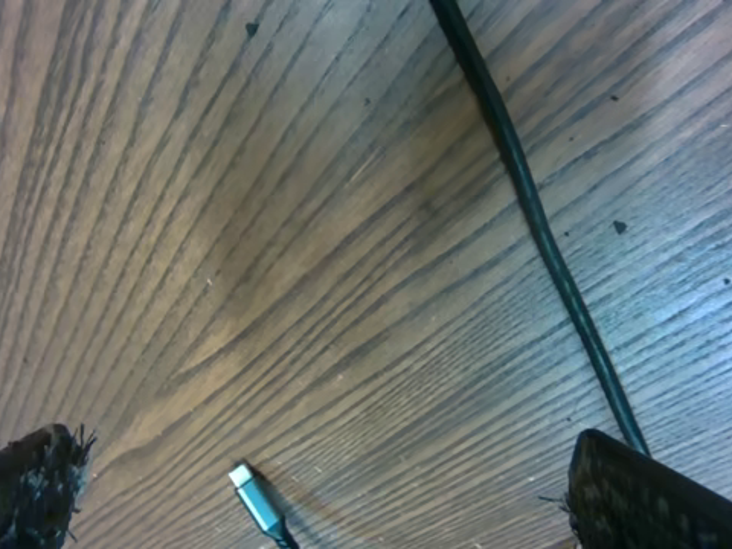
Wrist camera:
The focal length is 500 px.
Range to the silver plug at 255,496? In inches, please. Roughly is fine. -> The depth is 8 inches.
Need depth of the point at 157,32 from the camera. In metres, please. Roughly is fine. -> 0.13 metres or so.
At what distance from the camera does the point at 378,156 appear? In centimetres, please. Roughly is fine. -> The point at 378,156 sits about 14 centimetres away.
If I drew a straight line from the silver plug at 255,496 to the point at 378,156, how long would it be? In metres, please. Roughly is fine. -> 0.15 metres
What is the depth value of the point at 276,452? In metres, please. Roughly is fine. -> Maybe 0.20 metres.
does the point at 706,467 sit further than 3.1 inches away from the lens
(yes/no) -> Yes
